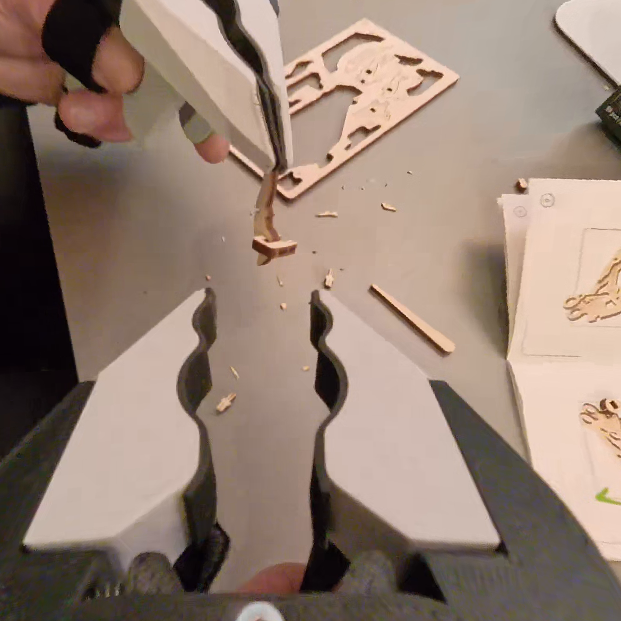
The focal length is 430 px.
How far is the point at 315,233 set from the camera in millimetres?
253

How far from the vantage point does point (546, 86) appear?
1.089 ft

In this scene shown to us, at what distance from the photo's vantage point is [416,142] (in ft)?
0.970

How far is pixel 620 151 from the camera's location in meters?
0.307

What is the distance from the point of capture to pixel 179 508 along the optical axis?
6.5 cm

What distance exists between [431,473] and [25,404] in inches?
8.34

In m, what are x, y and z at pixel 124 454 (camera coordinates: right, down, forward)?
(-0.033, 0.025, 0.071)

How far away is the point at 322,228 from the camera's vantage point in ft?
0.838

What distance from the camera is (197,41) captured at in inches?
5.14

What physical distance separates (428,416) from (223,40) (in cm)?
12.6

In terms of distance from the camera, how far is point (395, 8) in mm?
363

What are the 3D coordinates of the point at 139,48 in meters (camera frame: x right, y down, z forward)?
(-0.055, -0.083, 0.135)

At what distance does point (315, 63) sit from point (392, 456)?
31.5cm

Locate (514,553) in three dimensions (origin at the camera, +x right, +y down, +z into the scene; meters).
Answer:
(0.029, 0.035, 0.063)

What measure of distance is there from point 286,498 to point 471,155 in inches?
9.42

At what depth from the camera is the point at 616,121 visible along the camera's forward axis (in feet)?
0.986
